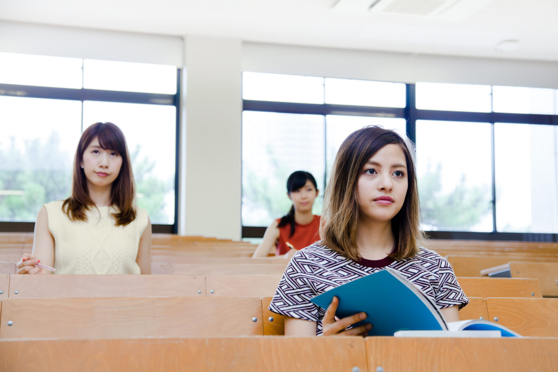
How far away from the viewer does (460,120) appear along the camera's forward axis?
755 centimetres

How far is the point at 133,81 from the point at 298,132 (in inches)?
91.9

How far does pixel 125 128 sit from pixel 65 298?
18.4 ft

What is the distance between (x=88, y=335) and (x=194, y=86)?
18.0 feet

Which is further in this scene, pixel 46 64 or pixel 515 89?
pixel 515 89

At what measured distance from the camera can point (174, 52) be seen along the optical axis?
6594 millimetres

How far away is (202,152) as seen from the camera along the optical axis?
6.49 metres

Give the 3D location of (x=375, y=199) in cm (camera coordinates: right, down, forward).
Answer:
(25, 4, 129)

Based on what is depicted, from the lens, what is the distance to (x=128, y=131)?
6598 millimetres

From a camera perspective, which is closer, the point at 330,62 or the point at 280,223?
the point at 280,223

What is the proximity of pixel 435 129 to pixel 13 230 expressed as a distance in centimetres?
596

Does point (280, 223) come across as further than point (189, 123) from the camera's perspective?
No

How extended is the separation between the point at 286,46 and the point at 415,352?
6510 mm

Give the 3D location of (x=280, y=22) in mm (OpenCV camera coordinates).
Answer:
(23, -2003, 6102)

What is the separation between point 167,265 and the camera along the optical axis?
241 centimetres

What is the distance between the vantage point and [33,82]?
20.8 ft

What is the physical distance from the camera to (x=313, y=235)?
3.22 meters

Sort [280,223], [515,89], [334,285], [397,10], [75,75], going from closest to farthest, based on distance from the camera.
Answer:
[334,285] < [280,223] < [397,10] < [75,75] < [515,89]

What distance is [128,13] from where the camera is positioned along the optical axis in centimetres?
582

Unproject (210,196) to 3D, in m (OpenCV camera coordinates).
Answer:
(-0.89, 0.13, 6.47)

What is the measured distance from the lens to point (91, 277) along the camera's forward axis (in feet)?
5.69

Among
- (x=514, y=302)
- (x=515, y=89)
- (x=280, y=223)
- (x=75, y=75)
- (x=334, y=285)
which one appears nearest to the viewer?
(x=334, y=285)

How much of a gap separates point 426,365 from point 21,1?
20.3 ft
